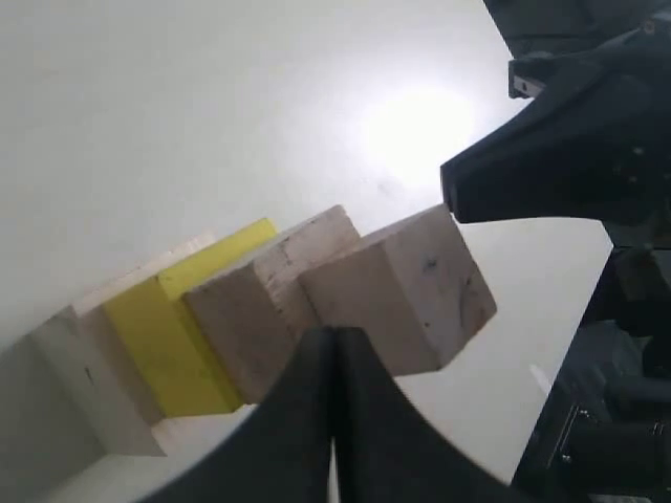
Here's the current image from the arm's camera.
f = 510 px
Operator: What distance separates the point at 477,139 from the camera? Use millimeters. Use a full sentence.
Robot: The range from the camera to the point at 477,139 is 680 mm.
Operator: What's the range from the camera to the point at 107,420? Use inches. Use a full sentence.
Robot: Relative to the camera, the point at 107,420 sits at a depth of 10.4 in.
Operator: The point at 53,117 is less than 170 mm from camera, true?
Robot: No.
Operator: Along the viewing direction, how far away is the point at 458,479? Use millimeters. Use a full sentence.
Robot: From the viewpoint of this photo, the point at 458,479 is 63 mm away.
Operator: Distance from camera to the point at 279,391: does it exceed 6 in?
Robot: No.
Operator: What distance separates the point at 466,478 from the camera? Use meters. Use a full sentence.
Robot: The camera is separated from the point at 466,478 by 0.063 m.
